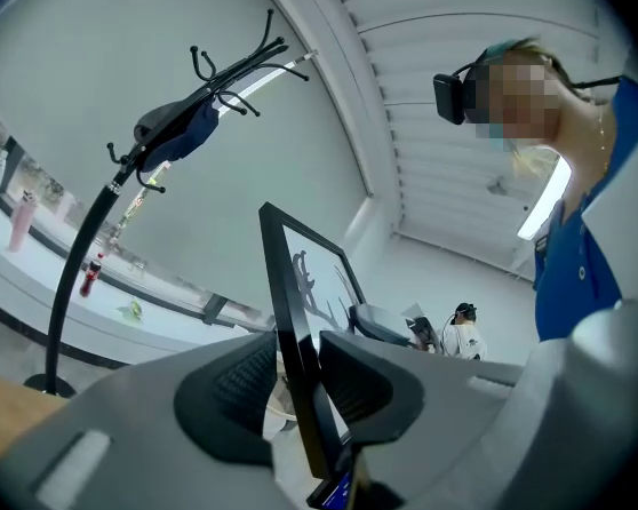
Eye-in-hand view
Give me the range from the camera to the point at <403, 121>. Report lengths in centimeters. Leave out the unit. 143.6
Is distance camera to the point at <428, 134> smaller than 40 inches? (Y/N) N
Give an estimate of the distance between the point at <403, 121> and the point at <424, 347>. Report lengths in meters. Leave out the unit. 2.072
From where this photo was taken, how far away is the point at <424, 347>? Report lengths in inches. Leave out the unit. 7.8
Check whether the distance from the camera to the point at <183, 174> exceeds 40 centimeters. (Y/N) Y
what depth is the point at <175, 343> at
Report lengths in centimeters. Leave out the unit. 75.0
